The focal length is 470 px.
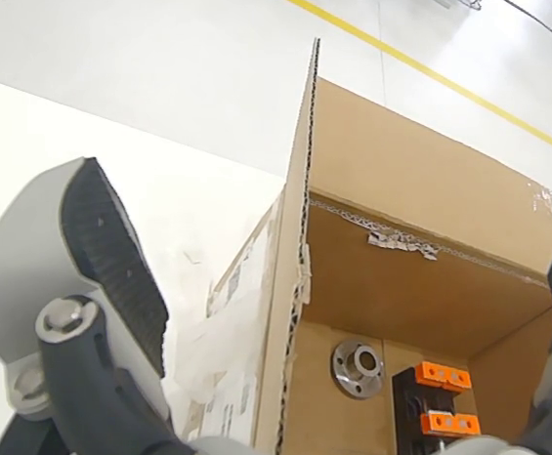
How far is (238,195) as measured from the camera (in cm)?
52.6

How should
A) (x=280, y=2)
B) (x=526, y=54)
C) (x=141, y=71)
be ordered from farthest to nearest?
(x=526, y=54) > (x=280, y=2) > (x=141, y=71)

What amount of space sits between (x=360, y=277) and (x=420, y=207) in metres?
0.079

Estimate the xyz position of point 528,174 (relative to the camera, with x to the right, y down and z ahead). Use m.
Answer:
(1.325, -0.271, 2.284)

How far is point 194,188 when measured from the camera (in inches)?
19.91

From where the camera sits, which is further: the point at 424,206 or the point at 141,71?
the point at 141,71

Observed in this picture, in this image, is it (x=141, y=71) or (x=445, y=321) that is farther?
(x=141, y=71)

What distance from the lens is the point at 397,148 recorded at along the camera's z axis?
38.8cm

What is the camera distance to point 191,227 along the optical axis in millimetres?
478

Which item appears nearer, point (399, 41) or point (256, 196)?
point (256, 196)

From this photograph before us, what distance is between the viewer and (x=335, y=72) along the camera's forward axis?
1.988 m

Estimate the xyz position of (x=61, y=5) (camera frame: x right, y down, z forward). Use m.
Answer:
(-0.677, -0.697, 1.508)

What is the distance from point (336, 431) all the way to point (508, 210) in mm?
250

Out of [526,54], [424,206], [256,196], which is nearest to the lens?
[424,206]

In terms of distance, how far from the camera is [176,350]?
0.404m

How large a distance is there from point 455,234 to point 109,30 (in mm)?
1505

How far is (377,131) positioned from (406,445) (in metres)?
0.279

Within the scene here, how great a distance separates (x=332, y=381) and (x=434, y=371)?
9.5 centimetres

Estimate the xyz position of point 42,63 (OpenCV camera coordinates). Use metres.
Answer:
(-0.645, -0.453, 1.357)

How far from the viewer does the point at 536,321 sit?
0.426m

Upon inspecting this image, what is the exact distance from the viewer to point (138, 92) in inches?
57.07

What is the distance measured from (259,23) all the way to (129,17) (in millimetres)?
561

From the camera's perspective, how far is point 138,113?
1407mm
